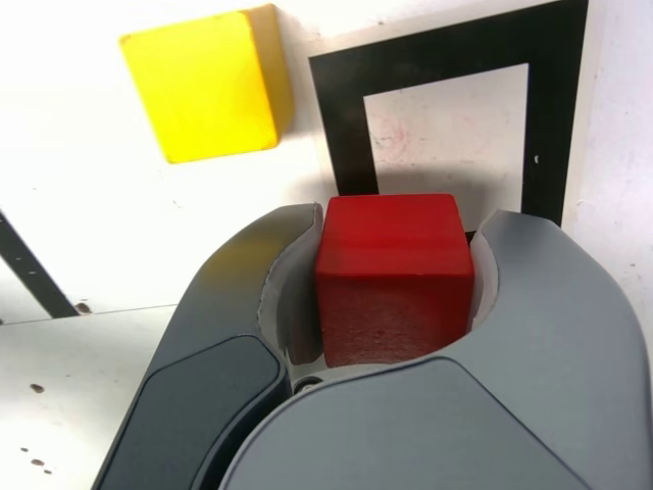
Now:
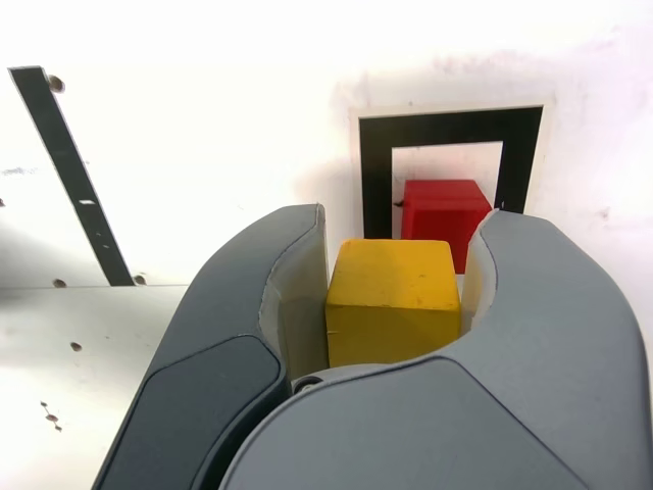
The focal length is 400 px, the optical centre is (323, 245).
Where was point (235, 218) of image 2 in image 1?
[174, 221]
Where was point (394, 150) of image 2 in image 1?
[367, 100]
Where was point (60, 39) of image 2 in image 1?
out of view
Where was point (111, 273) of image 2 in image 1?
[48, 303]
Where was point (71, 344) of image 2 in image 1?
[32, 386]
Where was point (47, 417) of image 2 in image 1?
[32, 461]
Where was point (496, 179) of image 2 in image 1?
[523, 123]
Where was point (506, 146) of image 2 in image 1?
[534, 70]
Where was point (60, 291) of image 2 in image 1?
[0, 329]
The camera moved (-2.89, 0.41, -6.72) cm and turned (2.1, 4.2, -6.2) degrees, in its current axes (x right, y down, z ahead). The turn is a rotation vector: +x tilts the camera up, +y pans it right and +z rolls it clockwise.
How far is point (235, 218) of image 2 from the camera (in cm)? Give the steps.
Same point in image 1: (174, 221)
Lens distortion: small
Without the rotation = (174, 221) rotated by (-2.1, -4.2, 6.2) degrees = (143, 217)
Disparity in x = 143 − 235 = -92 px
Pixels from centre = 143 − 323 = -180 px
Depth = (focal length × move right − pixels from centre × move ahead) / disparity = (400 × (-2.89) − (-180) × (-6.72)) / (-92) = (-1156 − 1209.6) / (-92) = -2365.6 / (-92) = 25.7 cm
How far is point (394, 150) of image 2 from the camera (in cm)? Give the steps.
Same point in image 1: (367, 100)
Lens distortion: small
Without the rotation = (367, 100) rotated by (-2.1, -4.2, 6.2) degrees = (352, 121)
Disparity in x = 352 − 394 = -42 px
Pixels from centre = 352 − 323 = 29 px
Depth = (focal length × move right − pixels from centre × move ahead) / disparity = (400 × (-2.89) − 29 × (-6.72)) / (-42) = (-1156 − (-194.88)) / (-42) = -961.12 / (-42) = 22.9 cm
